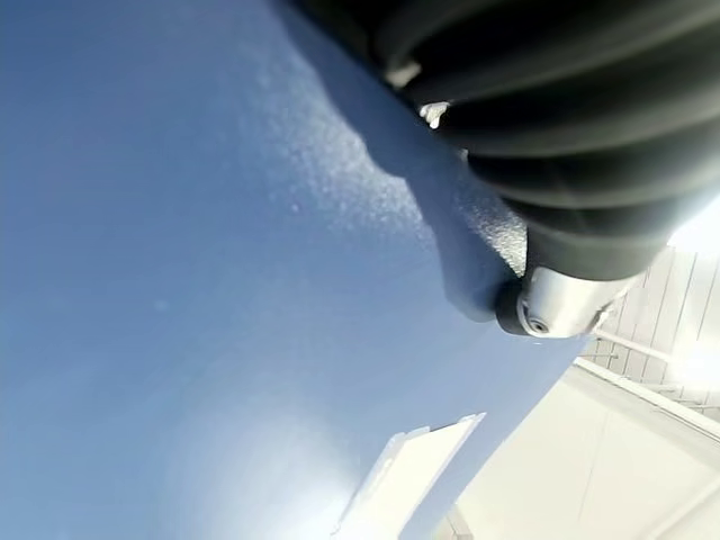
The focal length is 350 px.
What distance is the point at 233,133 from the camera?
0.057m

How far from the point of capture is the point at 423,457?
154mm

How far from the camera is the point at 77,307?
0.191 feet

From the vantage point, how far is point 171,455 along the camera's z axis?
82 millimetres

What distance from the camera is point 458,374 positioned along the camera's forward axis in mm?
131

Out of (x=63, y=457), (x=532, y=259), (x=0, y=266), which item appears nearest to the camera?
(x=0, y=266)

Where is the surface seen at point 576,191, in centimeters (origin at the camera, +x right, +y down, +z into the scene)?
(4.0, -1.8, 6.7)

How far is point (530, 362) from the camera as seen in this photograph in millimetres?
158

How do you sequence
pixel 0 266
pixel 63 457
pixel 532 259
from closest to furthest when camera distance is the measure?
pixel 0 266 → pixel 63 457 → pixel 532 259

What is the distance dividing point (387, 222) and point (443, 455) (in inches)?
4.94

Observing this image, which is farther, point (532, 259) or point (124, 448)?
point (532, 259)

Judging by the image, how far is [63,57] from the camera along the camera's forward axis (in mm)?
43

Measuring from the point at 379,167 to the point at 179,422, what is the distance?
7.1 centimetres

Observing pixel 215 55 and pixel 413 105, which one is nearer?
pixel 215 55

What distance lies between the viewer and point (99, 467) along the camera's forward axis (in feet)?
0.247

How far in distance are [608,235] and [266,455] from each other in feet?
0.326

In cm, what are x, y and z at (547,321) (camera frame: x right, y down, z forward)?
(5.4, 1.0, 10.6)

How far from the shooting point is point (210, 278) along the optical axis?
6.7 centimetres

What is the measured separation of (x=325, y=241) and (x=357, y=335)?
0.100 ft

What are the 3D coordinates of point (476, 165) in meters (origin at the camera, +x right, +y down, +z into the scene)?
(0.024, -0.028, 0.079)

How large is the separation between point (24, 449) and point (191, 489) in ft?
0.127

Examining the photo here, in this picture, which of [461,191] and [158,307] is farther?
[461,191]

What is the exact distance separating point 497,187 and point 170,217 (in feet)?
0.215
